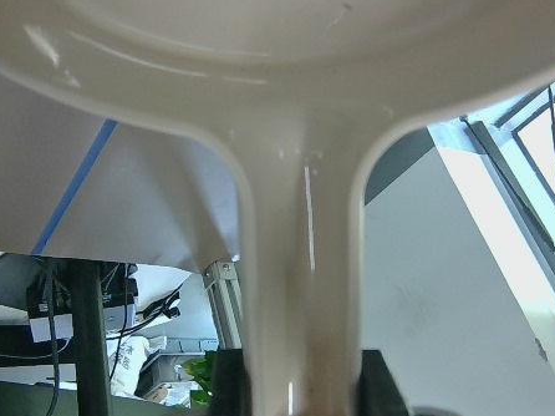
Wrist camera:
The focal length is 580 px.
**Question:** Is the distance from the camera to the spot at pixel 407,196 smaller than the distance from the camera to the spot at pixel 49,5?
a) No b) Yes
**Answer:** a) No

